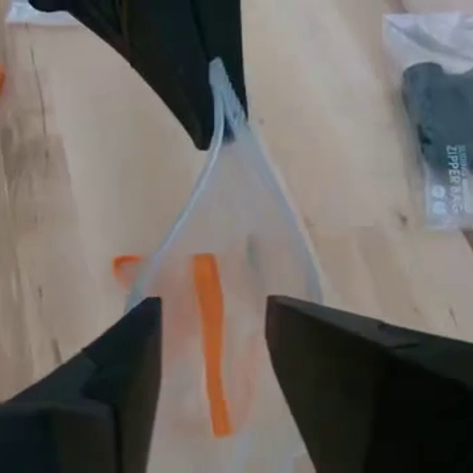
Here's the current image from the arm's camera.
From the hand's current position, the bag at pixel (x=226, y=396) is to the right.
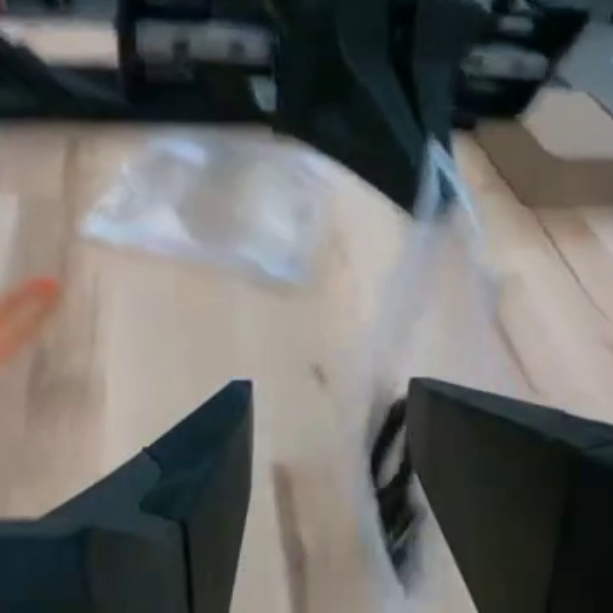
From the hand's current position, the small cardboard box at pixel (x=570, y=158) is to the right.
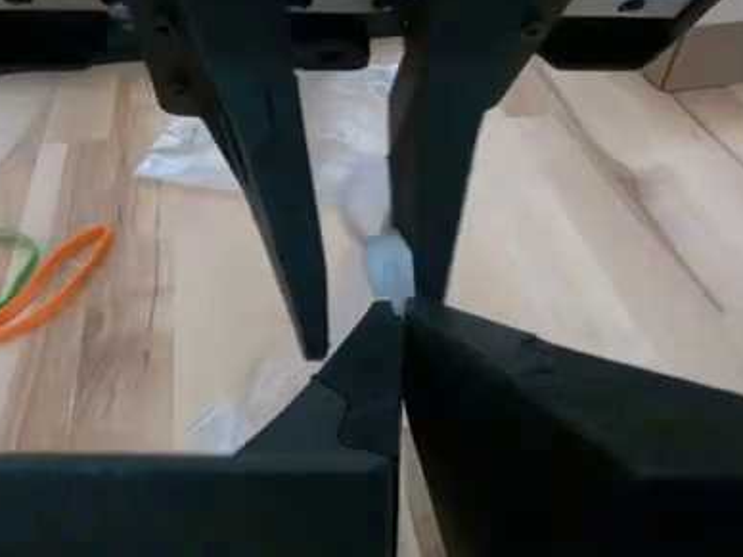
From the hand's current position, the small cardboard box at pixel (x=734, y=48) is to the right.
